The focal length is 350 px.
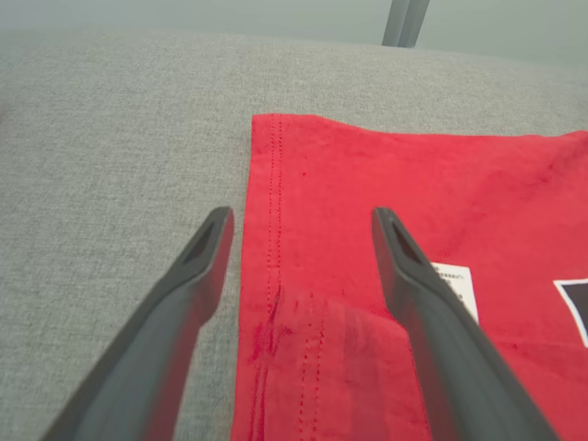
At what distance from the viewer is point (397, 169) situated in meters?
0.194

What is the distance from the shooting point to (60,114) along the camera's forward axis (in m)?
0.203

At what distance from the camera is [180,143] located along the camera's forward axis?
0.635ft

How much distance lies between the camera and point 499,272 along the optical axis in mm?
159

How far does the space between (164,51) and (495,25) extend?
1.937 feet

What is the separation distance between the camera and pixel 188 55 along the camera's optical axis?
0.868ft

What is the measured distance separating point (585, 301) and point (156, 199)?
7.90 inches

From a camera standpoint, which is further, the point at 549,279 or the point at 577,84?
the point at 577,84

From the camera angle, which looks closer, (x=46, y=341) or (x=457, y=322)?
(x=457, y=322)

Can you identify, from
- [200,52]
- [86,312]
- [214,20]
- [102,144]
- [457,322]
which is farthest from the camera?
[214,20]

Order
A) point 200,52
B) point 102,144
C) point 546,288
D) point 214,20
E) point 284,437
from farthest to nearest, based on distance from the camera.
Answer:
point 214,20, point 200,52, point 102,144, point 546,288, point 284,437

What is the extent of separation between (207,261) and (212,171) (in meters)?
0.104

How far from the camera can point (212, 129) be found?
0.203 m

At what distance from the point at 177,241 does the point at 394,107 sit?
16.9 centimetres

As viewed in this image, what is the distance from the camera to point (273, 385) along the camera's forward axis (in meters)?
0.121

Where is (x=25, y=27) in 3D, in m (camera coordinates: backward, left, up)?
(-0.530, 0.438, 0.314)

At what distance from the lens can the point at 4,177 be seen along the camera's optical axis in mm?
168

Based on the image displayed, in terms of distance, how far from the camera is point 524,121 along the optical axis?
238 mm

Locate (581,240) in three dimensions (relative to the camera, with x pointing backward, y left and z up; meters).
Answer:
(-0.173, -0.145, -0.010)

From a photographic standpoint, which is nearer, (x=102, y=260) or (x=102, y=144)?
(x=102, y=260)

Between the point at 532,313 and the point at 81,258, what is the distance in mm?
191

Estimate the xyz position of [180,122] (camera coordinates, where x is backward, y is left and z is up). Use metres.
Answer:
(-0.206, 0.068, 0.059)

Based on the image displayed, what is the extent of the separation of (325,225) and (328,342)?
2.15 inches
